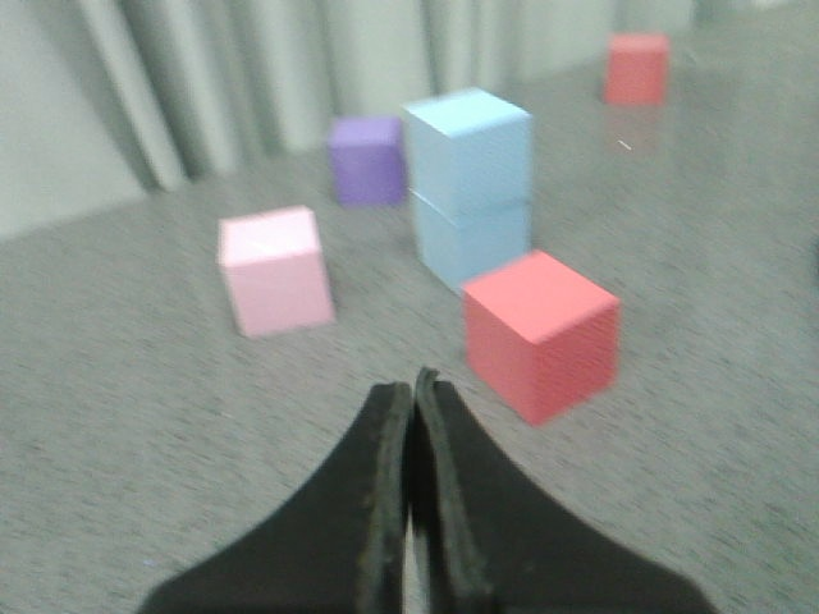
Query: Which side of the photo is the block at column 541, row 325 on, right or left?
[A] left
[B] right
Result: B
Query: Which way should the red cube at column 637, row 56 slide to get closer to the centre of the photo, right or left?
[A] right
[B] left
Result: B
Query: Which side edge of the image is the block at column 541, row 325 not nearer to than the purple cube at column 365, row 146, left or right?
[A] right
[B] left
Result: B
Query: If a point cloud filter discards everything nearer than a cutoff distance, which of the block at column 541, row 325 or the purple cube at column 365, row 146 could survive while the other is cut?
[A] the block
[B] the purple cube
Result: B
Query: After the wrist spins the camera half a turn around its viewing axis, where would the purple cube at column 365, row 146 be relative to the red cube at column 637, row 56: left or right?
[A] right
[B] left
Result: A
Query: Reading the photo as a north-up map, which of the block at column 541, row 325 or the red cube at column 637, row 56 would you reach first when walking in from its northern edge?
[A] the red cube
[B] the block
Result: A
